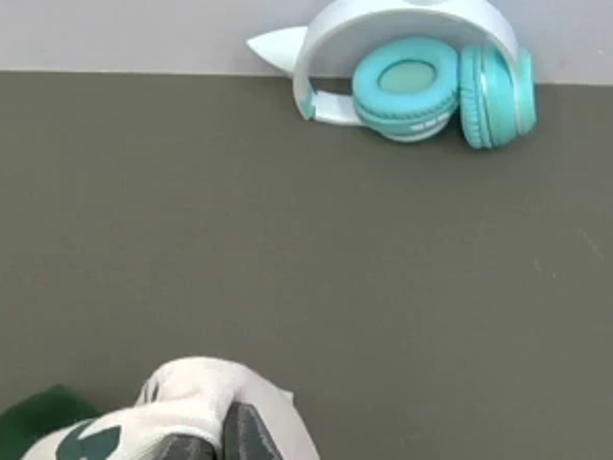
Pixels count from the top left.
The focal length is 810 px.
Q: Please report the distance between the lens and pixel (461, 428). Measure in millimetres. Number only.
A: 567
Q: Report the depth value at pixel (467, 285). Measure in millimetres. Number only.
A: 628
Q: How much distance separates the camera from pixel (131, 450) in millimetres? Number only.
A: 133
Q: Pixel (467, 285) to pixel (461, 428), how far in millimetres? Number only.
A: 115
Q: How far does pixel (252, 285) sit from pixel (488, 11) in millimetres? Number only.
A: 262
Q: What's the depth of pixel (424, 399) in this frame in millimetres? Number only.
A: 576
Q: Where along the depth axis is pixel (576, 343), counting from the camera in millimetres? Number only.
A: 609
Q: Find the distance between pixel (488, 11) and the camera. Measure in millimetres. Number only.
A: 610
